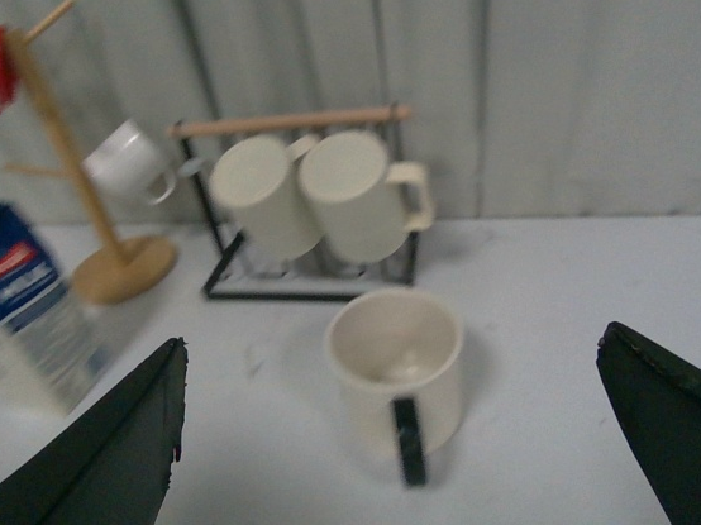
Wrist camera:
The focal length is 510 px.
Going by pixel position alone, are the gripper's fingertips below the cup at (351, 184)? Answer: Yes.
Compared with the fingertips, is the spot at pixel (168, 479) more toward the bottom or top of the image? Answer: The spot at pixel (168, 479) is closer to the bottom edge than the fingertips.
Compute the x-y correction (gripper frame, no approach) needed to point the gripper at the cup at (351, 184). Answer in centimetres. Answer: Move 0.7 centimetres to the right and 10.0 centimetres down.
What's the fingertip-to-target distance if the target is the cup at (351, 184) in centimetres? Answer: Around 30.4 centimetres, I'd say.
